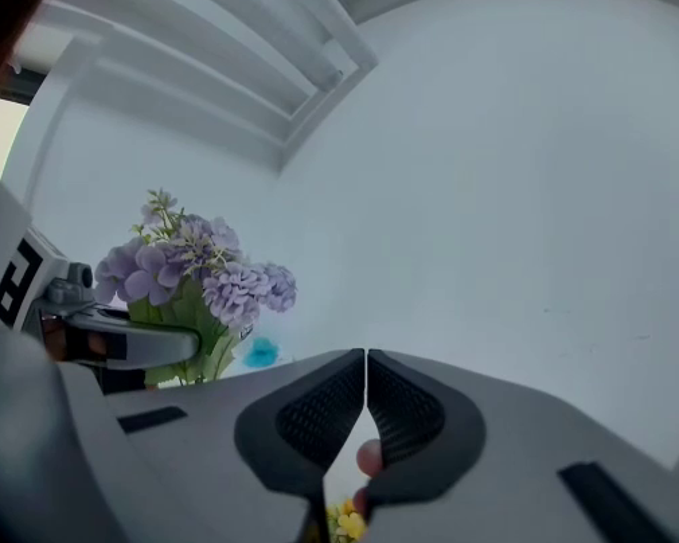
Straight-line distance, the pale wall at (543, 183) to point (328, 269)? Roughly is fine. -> roughly 669 millimetres
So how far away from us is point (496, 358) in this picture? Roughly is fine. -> roughly 378 millimetres
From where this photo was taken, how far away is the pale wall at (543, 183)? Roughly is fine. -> roughly 301 millimetres
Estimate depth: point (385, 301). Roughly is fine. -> roughly 566 millimetres
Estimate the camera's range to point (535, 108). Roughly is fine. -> roughly 279 millimetres
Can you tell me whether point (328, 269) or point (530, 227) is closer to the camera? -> point (530, 227)
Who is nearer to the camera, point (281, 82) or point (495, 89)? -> point (495, 89)
